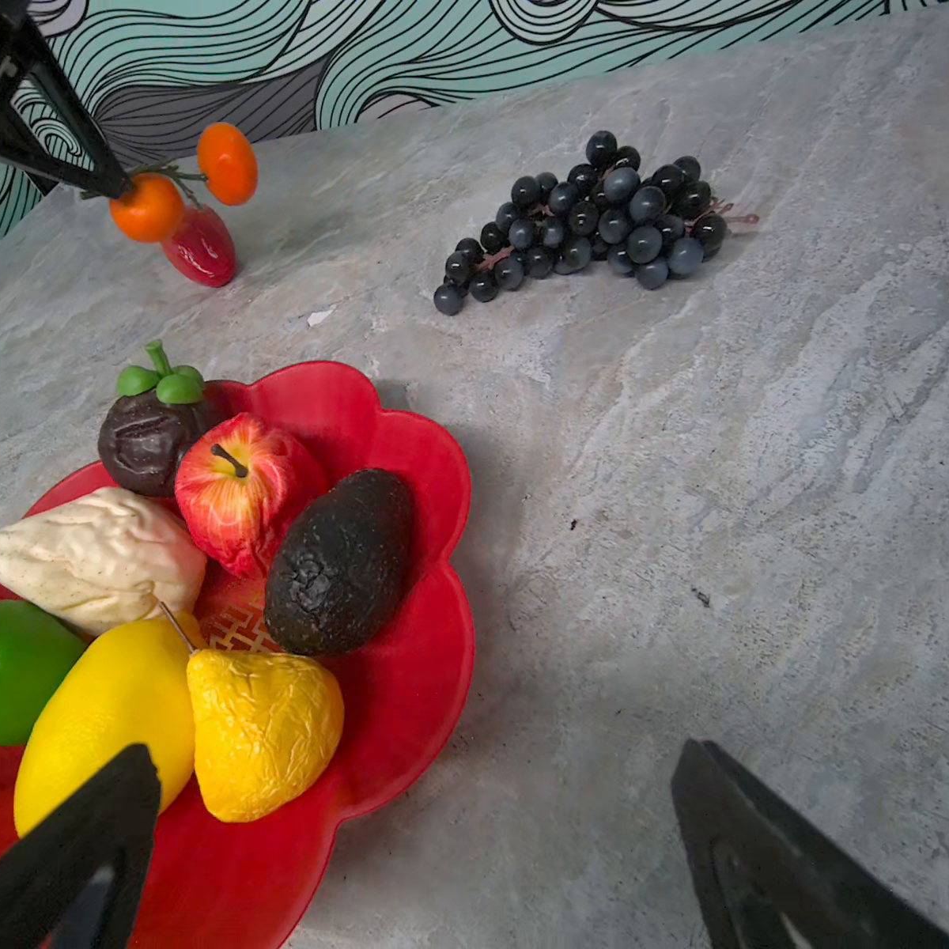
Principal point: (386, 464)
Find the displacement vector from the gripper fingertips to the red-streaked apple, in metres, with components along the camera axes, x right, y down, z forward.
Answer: (-0.073, -0.048, 0.142)
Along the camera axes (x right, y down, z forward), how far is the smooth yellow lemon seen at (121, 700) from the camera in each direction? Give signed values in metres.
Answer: (-0.108, 0.081, 0.196)
